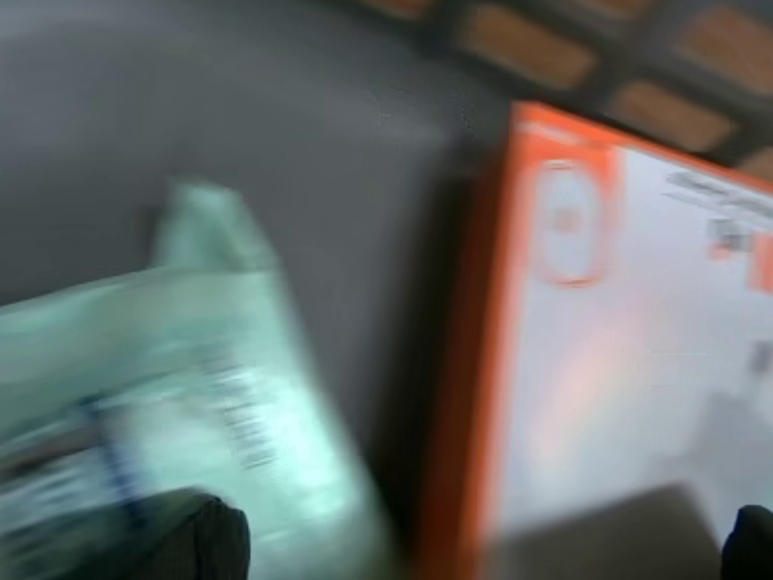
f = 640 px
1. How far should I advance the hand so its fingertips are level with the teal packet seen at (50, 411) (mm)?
11 mm.
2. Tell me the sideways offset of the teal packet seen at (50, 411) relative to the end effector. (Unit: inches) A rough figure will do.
Left: 3 in.
